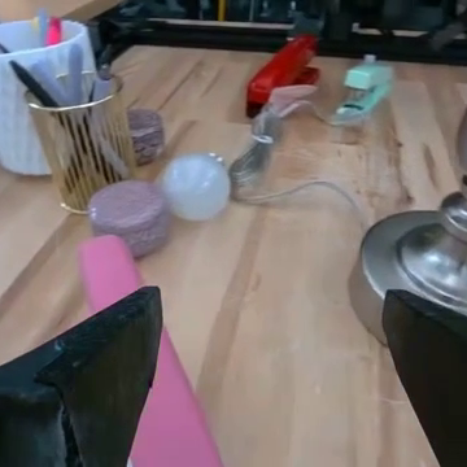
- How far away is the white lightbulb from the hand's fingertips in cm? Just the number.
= 24.9
